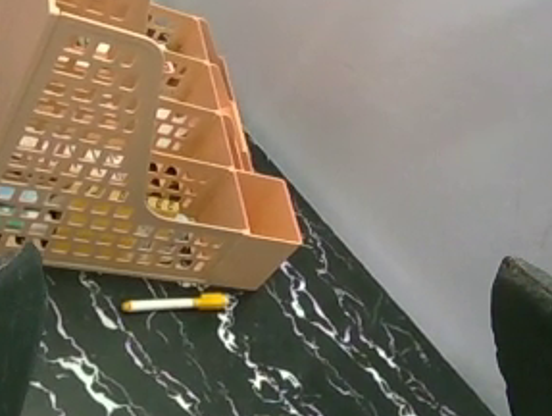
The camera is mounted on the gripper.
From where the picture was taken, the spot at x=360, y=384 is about 80.9 centimeters away.
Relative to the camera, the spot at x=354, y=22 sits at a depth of 88.9 centimeters.
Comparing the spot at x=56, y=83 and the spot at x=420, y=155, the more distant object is the spot at x=420, y=155.
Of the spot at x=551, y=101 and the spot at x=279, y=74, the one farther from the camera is the spot at x=279, y=74.
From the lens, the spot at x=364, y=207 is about 95.4 centimeters away.
